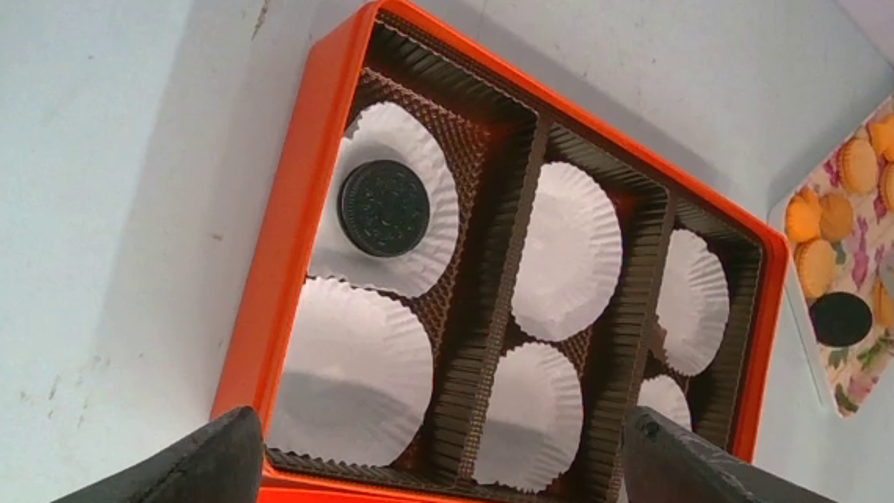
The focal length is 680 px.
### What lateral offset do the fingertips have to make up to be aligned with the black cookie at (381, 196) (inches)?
left by 1.1

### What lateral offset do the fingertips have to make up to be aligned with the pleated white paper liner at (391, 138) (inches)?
left by 1.0

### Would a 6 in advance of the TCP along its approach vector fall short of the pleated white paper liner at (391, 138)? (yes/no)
yes

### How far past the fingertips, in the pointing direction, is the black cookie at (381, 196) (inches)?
6.8

